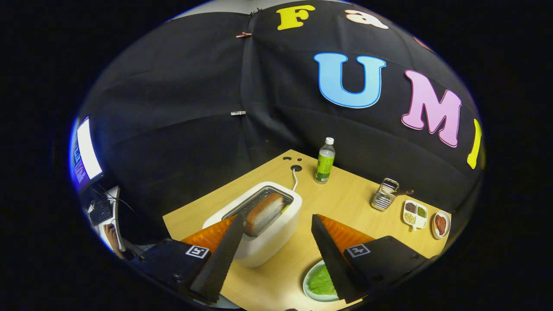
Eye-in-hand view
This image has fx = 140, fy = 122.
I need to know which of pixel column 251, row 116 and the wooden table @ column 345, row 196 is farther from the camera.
Pixel column 251, row 116.
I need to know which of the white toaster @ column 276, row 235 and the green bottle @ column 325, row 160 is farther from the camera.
The green bottle.
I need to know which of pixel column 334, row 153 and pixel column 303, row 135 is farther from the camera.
Pixel column 303, row 135.
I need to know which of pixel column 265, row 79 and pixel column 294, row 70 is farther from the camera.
Pixel column 265, row 79.
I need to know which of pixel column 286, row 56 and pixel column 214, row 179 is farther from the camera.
Pixel column 214, row 179.
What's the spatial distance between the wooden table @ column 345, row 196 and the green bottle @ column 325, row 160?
18.8 cm.
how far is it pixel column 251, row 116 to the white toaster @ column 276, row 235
83.7 cm.
